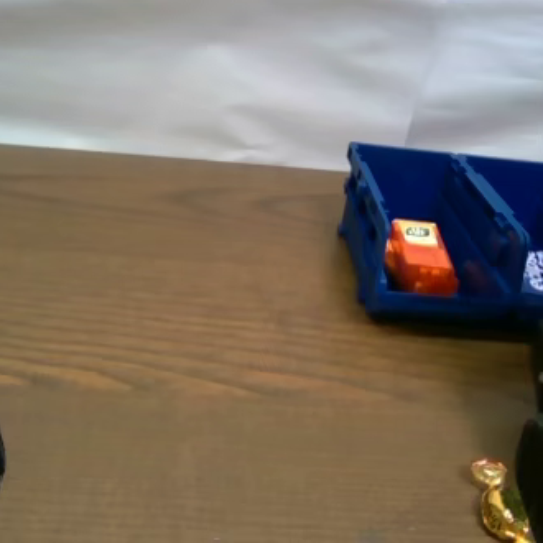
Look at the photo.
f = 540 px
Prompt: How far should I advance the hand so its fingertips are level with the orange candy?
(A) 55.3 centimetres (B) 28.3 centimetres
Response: (B)

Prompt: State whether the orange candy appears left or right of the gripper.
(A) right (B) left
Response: (A)

